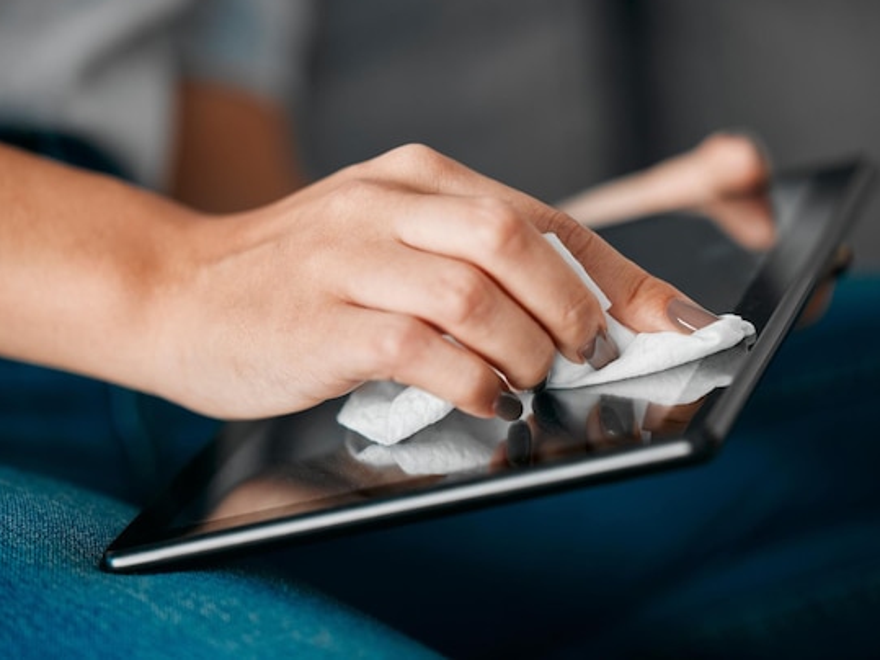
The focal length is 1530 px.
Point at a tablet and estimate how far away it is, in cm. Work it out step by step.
Position in the image: (552, 422)
Opposite edges: (108, 566), (859, 206)
Span in pixels = sqrt((859 - 108)^2 + (566 - 206)^2) = 833 px
Actual span: about 24.0 cm
Depth = focal length * actual span / span in pixels = 1530 * 24.0 / 833 = 44.1 cm
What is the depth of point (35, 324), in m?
0.524
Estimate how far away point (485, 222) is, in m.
0.430
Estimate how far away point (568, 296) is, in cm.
43.8
